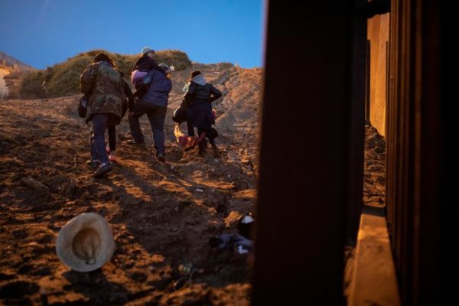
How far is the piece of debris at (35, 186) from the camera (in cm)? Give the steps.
Endpoints: (21, 178), (49, 191)
Actual size ≈ 40.8 cm
Size in pixels = sqrt((49 - 21)^2 + (191 - 178)^2) = 31 px
Focal length ≈ 310 px
Distance = focal length * actual size / size in pixels = 310 * 40.8 / 31 = 408.0 cm
